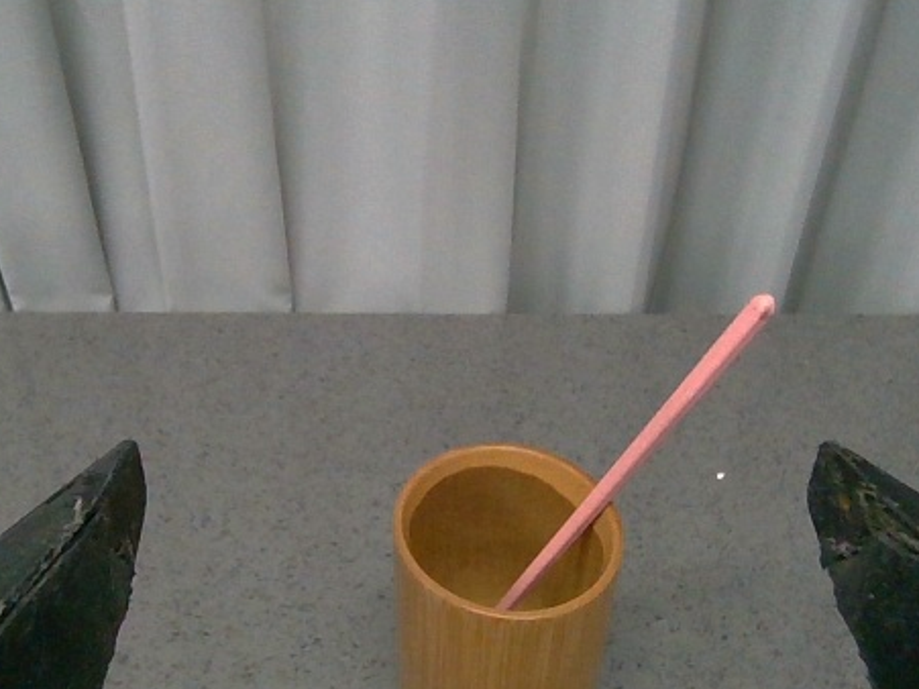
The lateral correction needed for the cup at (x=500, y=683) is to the right.
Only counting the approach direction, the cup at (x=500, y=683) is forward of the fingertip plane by 9 centimeters.
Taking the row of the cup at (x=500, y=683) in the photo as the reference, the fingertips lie above it.
